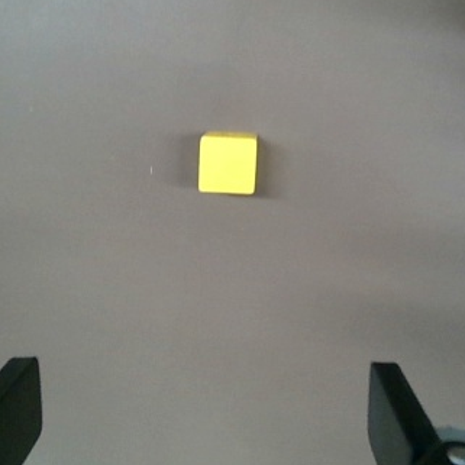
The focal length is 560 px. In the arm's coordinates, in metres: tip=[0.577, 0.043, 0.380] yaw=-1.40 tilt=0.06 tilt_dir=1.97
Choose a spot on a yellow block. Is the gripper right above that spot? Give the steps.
Yellow block: pixel (225, 154)
Going straight down, the gripper lands at: (252, 190)
Offset right in the image ≈ -0.023 m
Offset up in the image ≈ 0.032 m
Image right, in the arm's axes = (cos(yaw), sin(yaw)) = (cos(-1.40), sin(-1.40)) = (0.170, -0.985)
Image up, in the arm's axes = (-sin(yaw), cos(yaw)) = (0.985, 0.170)
Move = offset right * image right + offset up * image up = -0.023 * (0.170, -0.985) + 0.032 * (0.985, 0.170) = (0.028, 0.028) m
New position = tip + move = (0.577, 0.043) + (0.028, 0.028) = (0.605, 0.071) m
Distance to move = sqrt(0.028^2 + 0.028^2) = 0.040 m
Lined up (within 0.02 m)? 0.040 >= 0.02, so no
